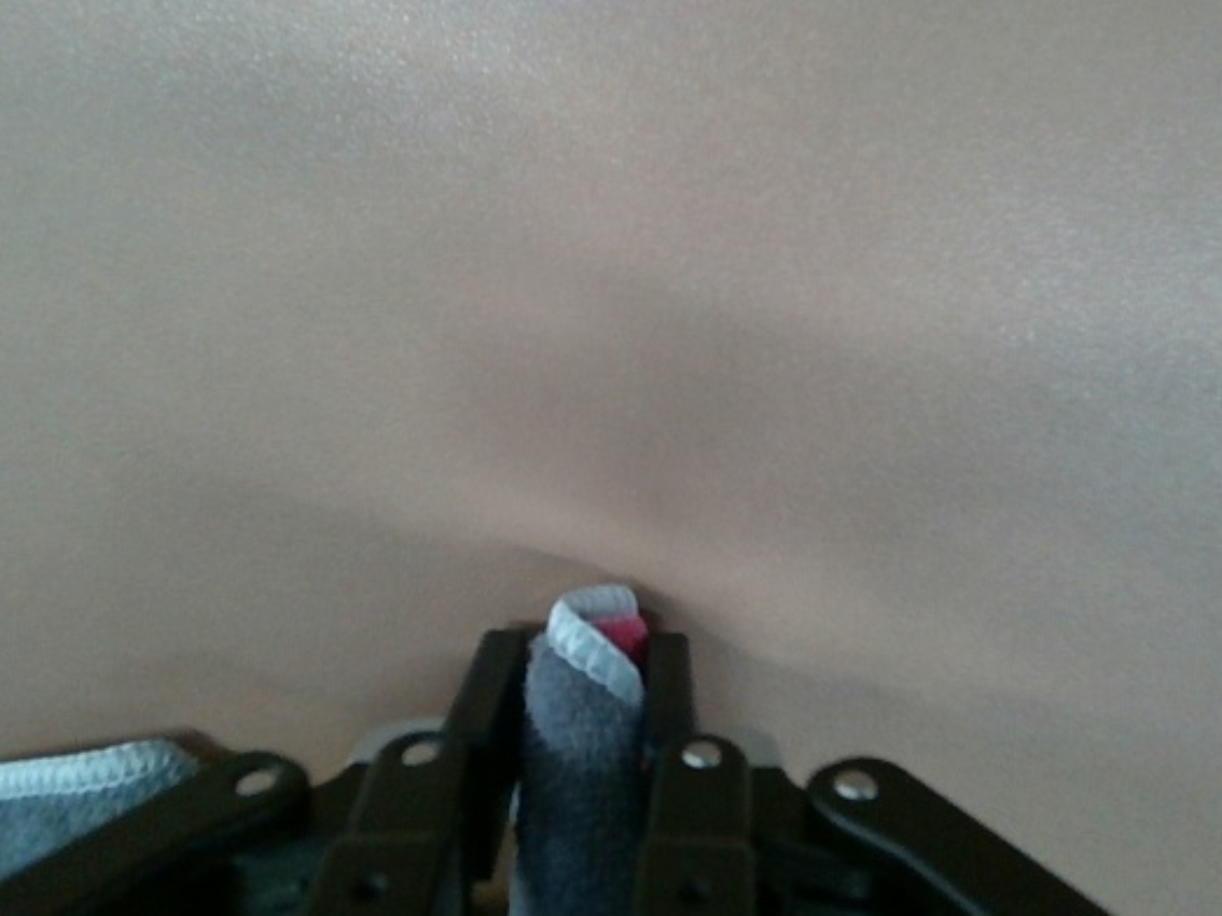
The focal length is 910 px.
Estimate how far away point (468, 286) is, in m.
0.152
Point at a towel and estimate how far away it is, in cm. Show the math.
Pixel: (580, 823)
Edge pixels: (524, 748), (640, 756)
Span in the image = sqrt((640 - 524)**2 + (756 - 748)**2) = 116 px
Real span ~ 1.7 cm
Depth = focal length * real span / span in the image = 910 * 1.7 / 116 = 13.3 cm
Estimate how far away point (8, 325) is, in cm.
15.5
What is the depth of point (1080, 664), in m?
0.161
